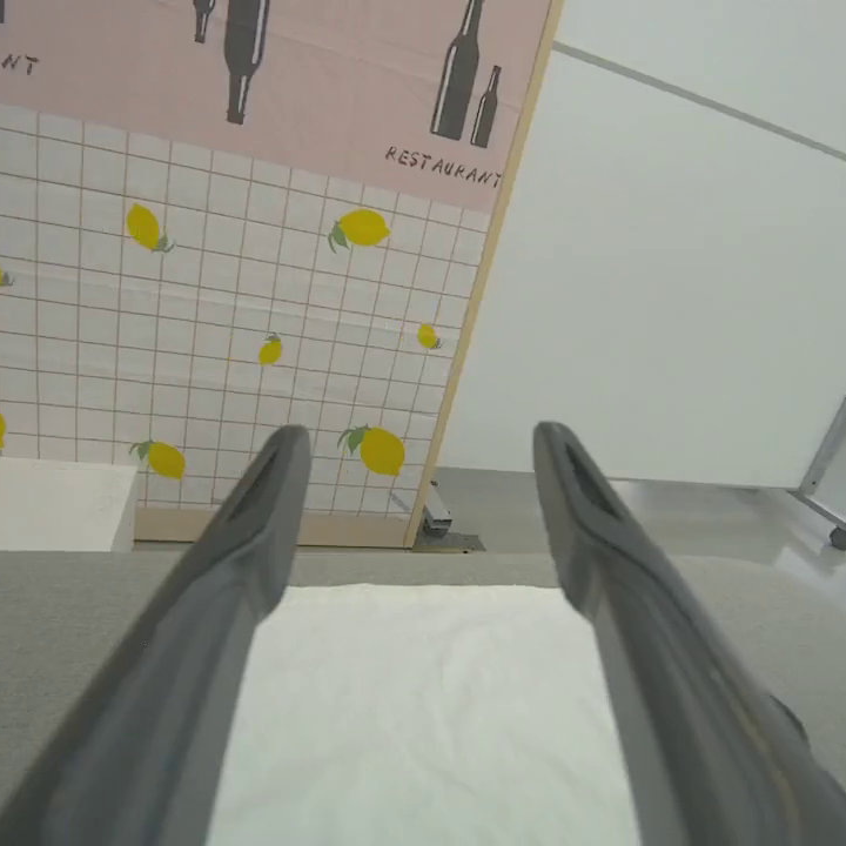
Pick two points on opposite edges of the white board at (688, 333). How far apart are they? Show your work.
True span ≈ 77.7 cm
Endpoints: (648, 477), (749, 123)
Span in pixels = sqrt((749 - 648)^2 + (477 - 123)^2) = 368 px
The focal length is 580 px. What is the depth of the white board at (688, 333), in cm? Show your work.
Depth = focal length * true span / span in pixels = 580 * 77.7 / 368 = 122.5 cm
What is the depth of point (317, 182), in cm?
77.9
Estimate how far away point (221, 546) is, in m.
0.086
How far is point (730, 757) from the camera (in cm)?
6.1
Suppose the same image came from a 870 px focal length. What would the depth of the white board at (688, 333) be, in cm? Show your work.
Depth = focal length * true span / span in pixels = 870 * 77.7 / 368 = 183.7 cm
